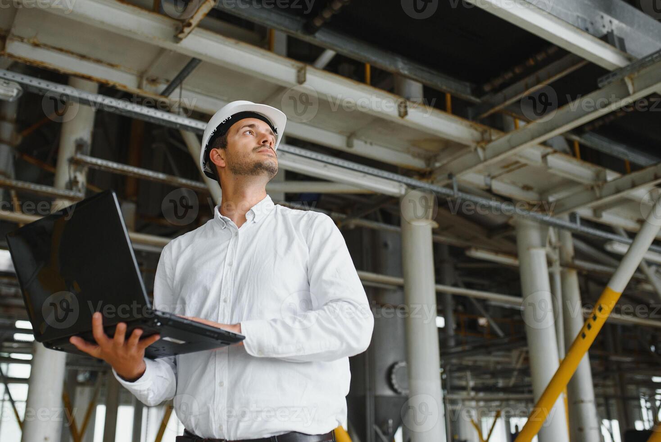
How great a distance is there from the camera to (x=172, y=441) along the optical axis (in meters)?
16.8

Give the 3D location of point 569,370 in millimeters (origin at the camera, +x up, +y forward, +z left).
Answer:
(-1293, 5129, -2075)

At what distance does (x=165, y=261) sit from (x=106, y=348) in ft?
1.92

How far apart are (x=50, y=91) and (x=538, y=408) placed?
15.4 ft

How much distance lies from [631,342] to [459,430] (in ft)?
24.9

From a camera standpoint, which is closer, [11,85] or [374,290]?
[11,85]

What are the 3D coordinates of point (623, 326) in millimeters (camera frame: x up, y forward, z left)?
(-3509, 19703, -9790)

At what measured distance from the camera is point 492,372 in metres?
18.8

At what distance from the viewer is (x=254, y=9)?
14.2 ft

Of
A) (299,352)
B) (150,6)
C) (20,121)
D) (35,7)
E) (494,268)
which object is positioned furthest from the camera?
(494,268)

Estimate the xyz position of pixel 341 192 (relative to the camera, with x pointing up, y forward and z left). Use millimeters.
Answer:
(339, 6992, -136)

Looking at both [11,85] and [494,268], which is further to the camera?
[494,268]

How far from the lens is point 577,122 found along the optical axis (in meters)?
4.99

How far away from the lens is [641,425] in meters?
28.1

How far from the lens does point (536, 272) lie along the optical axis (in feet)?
23.5

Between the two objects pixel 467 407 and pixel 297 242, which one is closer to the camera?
pixel 297 242

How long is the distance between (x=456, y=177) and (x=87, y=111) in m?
3.92

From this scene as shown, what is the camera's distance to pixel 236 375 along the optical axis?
171 centimetres

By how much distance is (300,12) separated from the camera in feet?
15.0

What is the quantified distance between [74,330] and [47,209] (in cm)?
643

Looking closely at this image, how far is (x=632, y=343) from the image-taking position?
75.4 feet

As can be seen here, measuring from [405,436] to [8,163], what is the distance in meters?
8.99

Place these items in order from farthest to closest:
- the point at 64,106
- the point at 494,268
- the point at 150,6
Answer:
the point at 494,268 > the point at 64,106 > the point at 150,6
